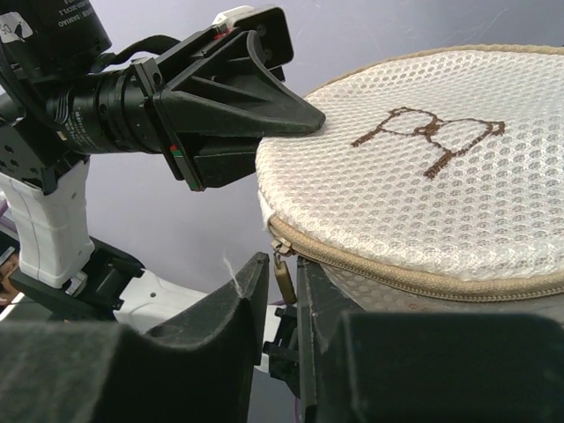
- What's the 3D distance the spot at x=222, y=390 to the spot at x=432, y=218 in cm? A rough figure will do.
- 9 cm
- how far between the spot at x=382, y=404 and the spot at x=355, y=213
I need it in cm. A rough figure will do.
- 10 cm
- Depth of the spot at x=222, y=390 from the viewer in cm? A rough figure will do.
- 6 cm
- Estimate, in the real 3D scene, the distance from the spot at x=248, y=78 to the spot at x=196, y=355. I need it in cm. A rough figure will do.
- 20 cm
